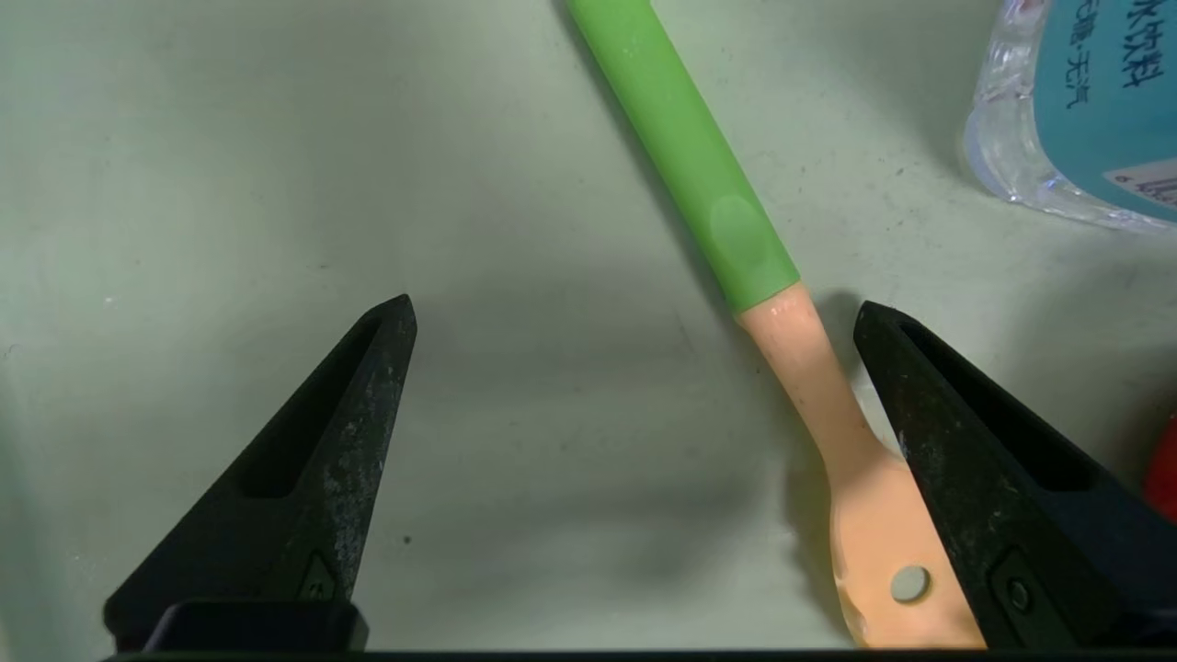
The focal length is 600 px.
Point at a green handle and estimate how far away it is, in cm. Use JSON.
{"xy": [696, 164], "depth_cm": 11.6}
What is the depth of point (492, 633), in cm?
13.9
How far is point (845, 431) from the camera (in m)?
0.120
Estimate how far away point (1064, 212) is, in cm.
12.3
